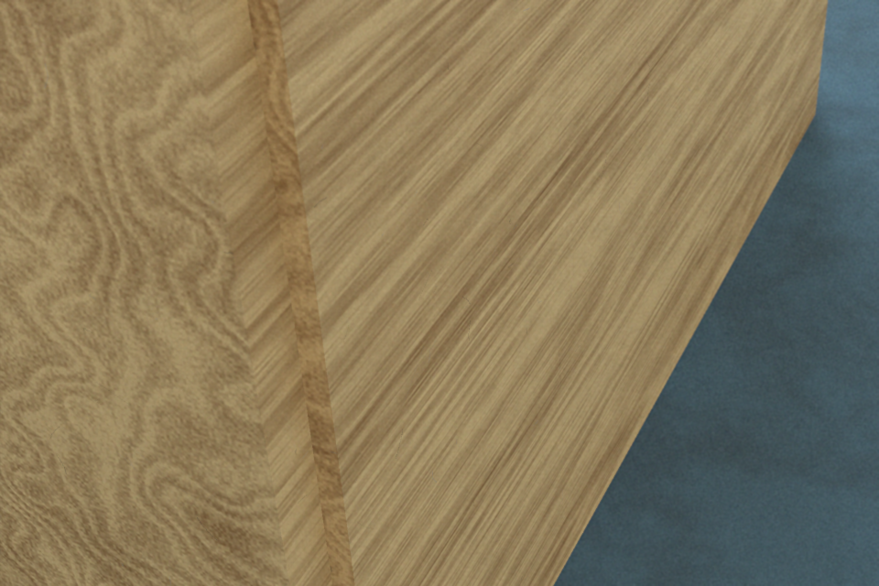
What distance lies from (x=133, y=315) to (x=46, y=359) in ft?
0.06

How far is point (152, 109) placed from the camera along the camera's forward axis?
0.459 ft

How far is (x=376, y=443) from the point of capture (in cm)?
18.1

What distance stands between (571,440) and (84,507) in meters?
0.10

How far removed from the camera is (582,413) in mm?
261

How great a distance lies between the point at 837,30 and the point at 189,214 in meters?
0.34

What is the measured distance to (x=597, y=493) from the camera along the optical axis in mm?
282

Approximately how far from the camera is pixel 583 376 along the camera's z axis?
256 millimetres

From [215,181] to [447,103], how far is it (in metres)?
0.04

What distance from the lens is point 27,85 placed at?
146mm

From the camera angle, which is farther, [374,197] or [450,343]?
[450,343]

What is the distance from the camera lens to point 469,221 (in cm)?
19.2

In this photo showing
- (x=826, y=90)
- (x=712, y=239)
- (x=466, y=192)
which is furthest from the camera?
(x=826, y=90)

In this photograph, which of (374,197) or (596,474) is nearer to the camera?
(374,197)

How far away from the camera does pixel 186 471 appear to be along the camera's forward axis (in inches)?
6.76

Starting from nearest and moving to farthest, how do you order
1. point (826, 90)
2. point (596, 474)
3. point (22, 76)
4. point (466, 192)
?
point (22, 76)
point (466, 192)
point (596, 474)
point (826, 90)

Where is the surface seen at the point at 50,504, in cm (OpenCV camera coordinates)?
(-5.1, 2.8, 19.0)

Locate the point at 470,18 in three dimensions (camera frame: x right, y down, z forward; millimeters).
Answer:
(4, -34, 178)

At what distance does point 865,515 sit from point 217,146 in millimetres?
183

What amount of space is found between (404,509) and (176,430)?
0.04 meters

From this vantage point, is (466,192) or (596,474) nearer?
(466,192)

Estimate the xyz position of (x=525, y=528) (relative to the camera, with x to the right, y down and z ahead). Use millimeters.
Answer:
(15, 40, 245)

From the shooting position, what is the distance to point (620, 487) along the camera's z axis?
288 mm
